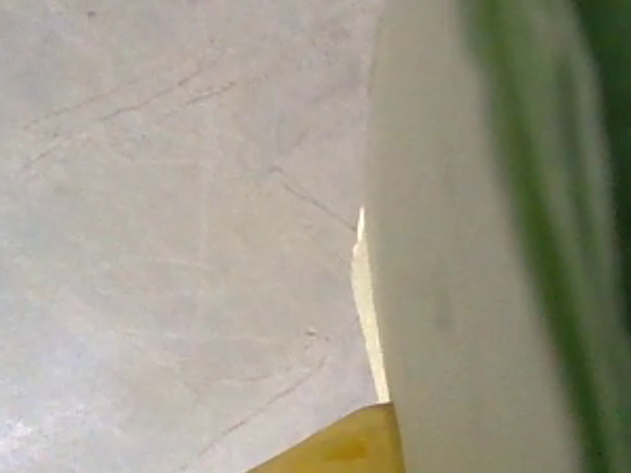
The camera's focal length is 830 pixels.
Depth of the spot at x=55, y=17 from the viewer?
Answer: Looks like 16.8 cm.
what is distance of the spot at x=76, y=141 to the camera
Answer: It's roughly 17.9 cm from the lens.
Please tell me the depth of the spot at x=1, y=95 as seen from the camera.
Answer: It's roughly 16.9 cm from the lens.
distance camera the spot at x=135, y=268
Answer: Roughly 19.5 cm from the viewpoint.
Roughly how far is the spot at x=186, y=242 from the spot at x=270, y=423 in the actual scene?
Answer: Estimated: 5.9 cm.
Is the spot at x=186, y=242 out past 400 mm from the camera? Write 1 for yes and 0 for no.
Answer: 0
